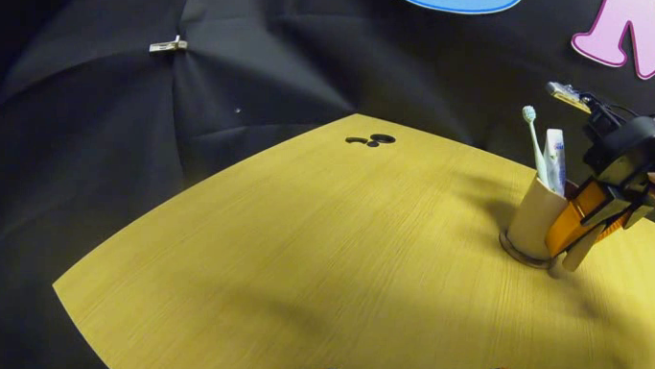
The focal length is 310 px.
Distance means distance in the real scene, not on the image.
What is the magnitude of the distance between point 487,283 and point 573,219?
124 mm

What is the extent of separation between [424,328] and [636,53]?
0.69 m

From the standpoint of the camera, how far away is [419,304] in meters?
0.24

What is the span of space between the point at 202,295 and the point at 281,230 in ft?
0.41

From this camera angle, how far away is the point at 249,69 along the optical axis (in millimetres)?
707

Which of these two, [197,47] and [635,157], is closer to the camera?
[635,157]

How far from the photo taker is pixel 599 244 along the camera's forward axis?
33.3 cm

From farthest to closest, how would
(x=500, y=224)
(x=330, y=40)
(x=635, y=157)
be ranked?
(x=330, y=40), (x=500, y=224), (x=635, y=157)

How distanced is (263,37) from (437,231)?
2.180ft

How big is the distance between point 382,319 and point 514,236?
0.703 feet

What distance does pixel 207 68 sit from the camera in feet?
2.21

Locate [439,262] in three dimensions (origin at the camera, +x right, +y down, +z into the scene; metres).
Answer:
(0.117, 0.093, 0.298)

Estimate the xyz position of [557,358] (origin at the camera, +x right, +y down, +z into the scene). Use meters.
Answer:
(0.196, 0.171, 0.171)

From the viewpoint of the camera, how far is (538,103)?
519mm

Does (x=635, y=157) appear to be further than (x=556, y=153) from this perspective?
No

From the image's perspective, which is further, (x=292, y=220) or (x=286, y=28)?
(x=286, y=28)

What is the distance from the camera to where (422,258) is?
30.4 cm

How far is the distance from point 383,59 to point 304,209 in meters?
0.47

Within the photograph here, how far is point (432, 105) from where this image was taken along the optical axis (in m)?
0.66

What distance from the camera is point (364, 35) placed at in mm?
632

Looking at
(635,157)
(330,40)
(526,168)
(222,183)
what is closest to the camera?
(635,157)

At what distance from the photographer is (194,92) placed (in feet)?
2.23

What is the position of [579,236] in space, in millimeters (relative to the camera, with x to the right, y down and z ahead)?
(265, 53, 241)
